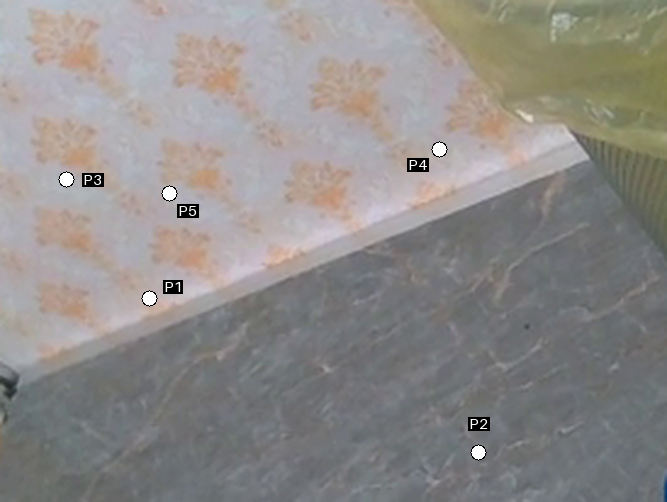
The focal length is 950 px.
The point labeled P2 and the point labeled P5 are 347 millimeters apart.
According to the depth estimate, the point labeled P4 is 690 millimeters from the camera.
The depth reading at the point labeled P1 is 859 millimeters.
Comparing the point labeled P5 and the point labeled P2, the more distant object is the point labeled P5.
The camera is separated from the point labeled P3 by 761 millimeters.
